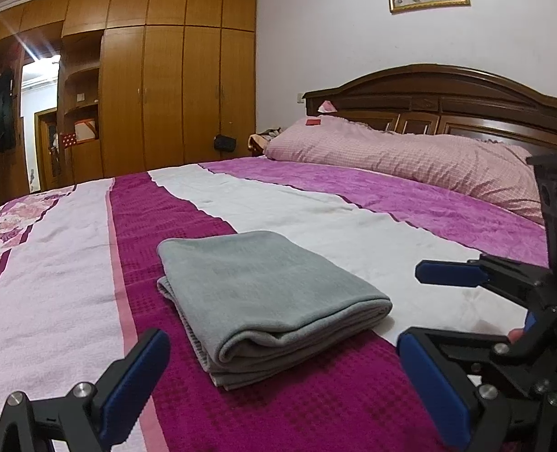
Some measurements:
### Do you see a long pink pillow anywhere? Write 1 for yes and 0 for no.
1

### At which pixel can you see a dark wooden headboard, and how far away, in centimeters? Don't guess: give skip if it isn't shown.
(454,94), 115.9 centimeters

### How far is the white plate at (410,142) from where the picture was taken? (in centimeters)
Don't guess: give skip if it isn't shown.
skip

